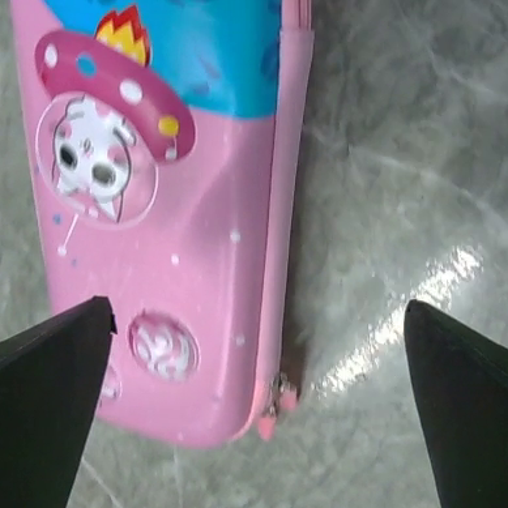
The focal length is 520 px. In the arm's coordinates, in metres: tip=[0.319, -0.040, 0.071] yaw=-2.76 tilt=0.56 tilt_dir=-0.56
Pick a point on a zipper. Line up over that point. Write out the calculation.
Zipper: at (297, 15)
Going straight down, the gripper lands at: (316, 235)
Gap right in the image ~ 0.001 m
Gap up in the image ~ 0.078 m
Image right, in the arm's axes = (cos(yaw), sin(yaw)) = (cos(-2.76), sin(-2.76)) = (-0.928, -0.372)
Image up, in the arm's axes = (-sin(yaw), cos(yaw)) = (0.372, -0.928)
Move = gap right * image right + gap up * image up = 0.001 * (-0.928, -0.372) + 0.078 * (0.372, -0.928) = (0.028, -0.073) m
New position = tip + move = (0.319, -0.040) + (0.028, -0.073) = (0.347, -0.113) m
Length of the move = sqrt(0.028**2 + (-0.073)**2) = 0.078 m
Lined up before the move (within 0.02 m)? 0.078 >= 0.02, so no
